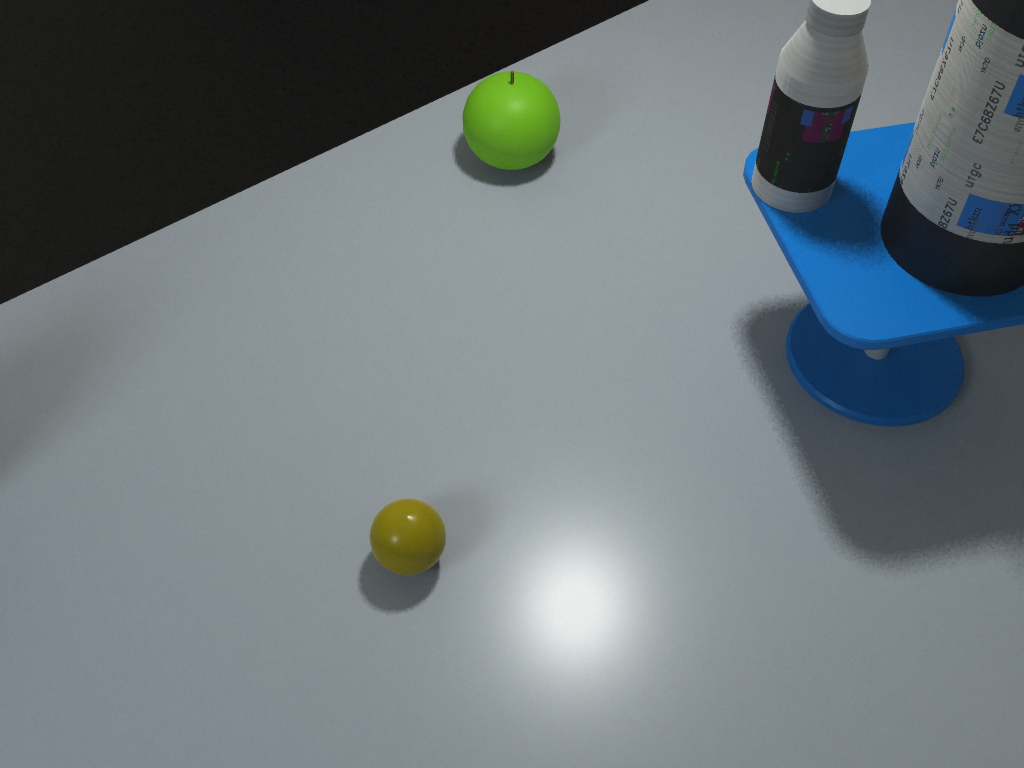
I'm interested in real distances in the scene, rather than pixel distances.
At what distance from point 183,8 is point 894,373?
2.207 m

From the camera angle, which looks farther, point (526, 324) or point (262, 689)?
point (526, 324)

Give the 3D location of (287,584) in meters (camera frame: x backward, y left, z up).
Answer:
(-0.658, 0.127, -0.113)

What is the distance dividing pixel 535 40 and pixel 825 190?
194.4 centimetres

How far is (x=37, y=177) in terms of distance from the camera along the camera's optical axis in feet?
7.240

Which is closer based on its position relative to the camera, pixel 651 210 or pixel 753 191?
pixel 753 191

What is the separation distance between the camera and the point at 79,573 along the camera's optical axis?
2.169 ft

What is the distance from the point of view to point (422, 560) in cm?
63.9

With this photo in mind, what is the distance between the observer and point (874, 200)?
2.229ft

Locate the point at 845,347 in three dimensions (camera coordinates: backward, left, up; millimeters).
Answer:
(-765, -219, 24)

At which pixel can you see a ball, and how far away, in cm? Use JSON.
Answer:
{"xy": [407, 536], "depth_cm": 63.3}

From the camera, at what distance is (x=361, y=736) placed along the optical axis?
0.604 metres

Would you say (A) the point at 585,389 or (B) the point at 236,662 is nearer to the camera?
(B) the point at 236,662

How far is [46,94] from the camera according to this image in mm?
2364

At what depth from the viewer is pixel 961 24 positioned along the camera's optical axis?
1.797 ft

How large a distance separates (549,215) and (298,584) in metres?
0.339

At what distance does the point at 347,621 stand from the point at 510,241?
0.314 meters

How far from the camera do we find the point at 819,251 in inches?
25.68
